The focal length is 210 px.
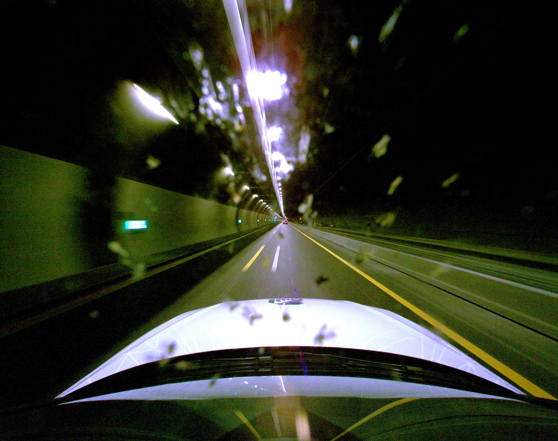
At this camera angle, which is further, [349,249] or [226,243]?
[226,243]

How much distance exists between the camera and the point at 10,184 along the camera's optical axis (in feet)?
14.9

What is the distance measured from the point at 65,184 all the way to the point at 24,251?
6.21ft

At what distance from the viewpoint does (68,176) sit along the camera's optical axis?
5.70 meters

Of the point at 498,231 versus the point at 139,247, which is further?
the point at 498,231

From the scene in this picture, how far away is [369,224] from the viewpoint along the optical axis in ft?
86.3

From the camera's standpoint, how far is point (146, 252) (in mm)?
8710

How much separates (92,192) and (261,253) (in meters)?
6.28

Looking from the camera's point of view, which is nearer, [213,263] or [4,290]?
[4,290]

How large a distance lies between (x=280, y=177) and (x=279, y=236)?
13.5m

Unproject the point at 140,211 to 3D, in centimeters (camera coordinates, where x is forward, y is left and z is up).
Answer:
(874, 595, 31)

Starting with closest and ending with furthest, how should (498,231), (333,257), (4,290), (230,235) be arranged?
(4,290) → (333,257) → (498,231) → (230,235)

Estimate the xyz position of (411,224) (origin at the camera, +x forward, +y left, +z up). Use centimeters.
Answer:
(1778, -1094, -42)

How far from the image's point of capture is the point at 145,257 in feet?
27.1

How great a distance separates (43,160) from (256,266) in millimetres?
5983

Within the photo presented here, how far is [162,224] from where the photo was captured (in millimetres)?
10355

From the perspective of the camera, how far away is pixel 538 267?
20.3 feet

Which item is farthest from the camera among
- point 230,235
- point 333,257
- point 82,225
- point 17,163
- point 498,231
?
point 230,235

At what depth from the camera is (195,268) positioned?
6797 mm

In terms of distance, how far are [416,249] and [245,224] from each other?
82.6ft

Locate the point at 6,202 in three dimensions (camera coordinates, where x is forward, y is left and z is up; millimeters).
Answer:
(4499, 5965, 348)

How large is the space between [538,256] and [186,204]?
1615cm

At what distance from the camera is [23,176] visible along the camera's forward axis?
475 centimetres
